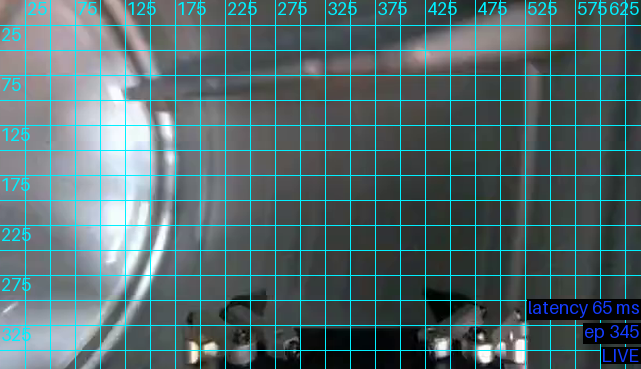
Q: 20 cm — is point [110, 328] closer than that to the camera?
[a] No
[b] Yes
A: a
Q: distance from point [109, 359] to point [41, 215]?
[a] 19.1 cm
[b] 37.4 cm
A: a
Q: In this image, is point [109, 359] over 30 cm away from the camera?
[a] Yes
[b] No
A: a
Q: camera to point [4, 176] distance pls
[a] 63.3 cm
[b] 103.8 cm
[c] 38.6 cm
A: c
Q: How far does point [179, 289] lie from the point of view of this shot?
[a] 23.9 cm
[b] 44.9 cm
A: b
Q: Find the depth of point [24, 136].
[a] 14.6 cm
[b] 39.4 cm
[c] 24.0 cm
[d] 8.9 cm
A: b
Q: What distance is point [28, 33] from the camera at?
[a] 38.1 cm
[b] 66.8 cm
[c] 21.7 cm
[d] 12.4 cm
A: a
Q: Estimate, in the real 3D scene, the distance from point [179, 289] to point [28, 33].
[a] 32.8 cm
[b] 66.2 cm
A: a
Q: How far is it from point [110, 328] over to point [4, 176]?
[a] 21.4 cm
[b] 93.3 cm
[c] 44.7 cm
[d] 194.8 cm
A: a
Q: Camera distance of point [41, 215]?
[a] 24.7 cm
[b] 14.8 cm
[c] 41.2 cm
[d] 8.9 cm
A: c
